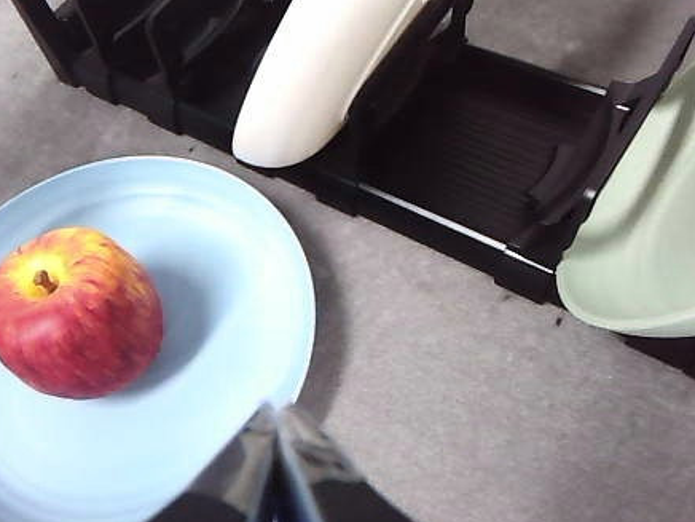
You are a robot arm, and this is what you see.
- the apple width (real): 75 millimetres
